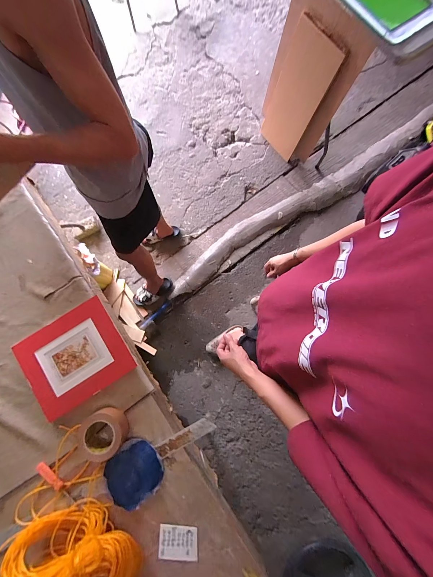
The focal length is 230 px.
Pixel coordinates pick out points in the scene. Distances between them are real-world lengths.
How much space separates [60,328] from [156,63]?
218.3 centimetres

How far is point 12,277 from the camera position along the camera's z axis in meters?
0.698

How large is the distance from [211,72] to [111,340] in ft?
7.219

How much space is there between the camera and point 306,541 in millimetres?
1231

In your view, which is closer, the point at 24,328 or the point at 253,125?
the point at 24,328

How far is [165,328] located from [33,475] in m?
0.860

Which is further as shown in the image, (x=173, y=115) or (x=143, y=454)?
(x=173, y=115)

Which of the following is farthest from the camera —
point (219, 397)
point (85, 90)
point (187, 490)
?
point (219, 397)

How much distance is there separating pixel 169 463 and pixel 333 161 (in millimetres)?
2019

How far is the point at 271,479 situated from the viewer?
1.300m

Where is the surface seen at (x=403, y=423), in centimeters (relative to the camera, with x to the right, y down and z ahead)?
(15.2, 11.0, 18.5)

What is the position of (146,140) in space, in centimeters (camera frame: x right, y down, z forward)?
(-22.7, -47.9, 73.4)

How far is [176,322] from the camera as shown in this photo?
1.433 metres

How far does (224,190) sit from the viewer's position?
1.603 metres

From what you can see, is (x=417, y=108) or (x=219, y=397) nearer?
(x=219, y=397)

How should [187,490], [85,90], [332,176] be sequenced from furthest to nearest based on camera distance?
[332,176] → [187,490] → [85,90]

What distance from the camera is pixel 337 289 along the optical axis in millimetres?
326

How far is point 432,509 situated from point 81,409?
2.401 feet

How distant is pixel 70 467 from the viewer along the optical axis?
621mm

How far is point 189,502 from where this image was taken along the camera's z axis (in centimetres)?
60.6

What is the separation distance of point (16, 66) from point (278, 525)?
6.677ft

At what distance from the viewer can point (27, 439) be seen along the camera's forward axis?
24.98 inches

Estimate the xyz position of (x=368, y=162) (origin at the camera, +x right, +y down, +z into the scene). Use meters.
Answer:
(1.098, -0.910, 1.641)
